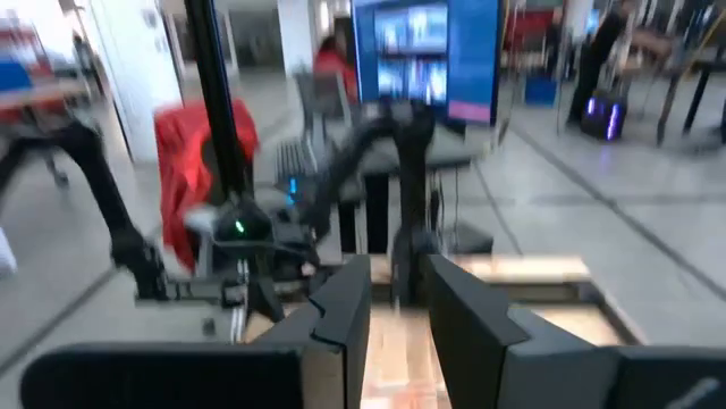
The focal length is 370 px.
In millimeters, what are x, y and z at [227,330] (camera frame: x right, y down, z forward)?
(-671, 617, 1811)

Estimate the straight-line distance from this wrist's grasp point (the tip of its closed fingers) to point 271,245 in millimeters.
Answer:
474

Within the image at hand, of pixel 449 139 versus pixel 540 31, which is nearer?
pixel 449 139

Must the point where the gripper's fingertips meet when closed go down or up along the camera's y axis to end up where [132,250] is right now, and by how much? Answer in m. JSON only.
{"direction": "down", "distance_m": 0.074}

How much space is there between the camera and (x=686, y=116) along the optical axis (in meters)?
4.270

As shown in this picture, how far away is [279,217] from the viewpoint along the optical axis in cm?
60.4

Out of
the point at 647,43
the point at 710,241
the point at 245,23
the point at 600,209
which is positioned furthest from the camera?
the point at 245,23

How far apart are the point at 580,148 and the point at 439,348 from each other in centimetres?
500.3

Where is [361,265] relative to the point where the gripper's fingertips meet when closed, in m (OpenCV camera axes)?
(-0.011, -0.003, -0.012)

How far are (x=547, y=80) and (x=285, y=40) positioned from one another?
383.0 centimetres

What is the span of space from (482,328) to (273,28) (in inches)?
217.83

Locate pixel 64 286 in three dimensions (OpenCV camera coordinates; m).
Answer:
(-1.782, 0.485, 2.167)

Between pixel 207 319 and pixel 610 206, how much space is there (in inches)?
123.70

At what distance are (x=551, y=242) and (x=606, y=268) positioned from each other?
0.375m

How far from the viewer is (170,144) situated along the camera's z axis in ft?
4.608

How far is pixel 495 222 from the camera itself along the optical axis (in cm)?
287.0

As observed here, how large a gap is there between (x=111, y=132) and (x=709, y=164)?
6551mm

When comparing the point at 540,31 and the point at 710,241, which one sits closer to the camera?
the point at 710,241

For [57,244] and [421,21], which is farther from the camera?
[57,244]

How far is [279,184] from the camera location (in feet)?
4.044

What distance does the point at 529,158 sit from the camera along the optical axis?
162.23 inches

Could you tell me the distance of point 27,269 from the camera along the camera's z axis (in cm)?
232.1

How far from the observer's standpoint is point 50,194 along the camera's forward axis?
326.8cm

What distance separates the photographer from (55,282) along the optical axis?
7.219ft

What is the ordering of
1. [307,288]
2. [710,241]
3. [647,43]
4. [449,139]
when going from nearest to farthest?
[307,288] → [449,139] → [710,241] → [647,43]

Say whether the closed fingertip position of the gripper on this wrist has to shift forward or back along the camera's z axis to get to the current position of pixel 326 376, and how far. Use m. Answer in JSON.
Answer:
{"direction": "back", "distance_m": 0.062}

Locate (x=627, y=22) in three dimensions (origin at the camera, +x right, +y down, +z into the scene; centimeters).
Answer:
(305.6, -210.9, 418.8)
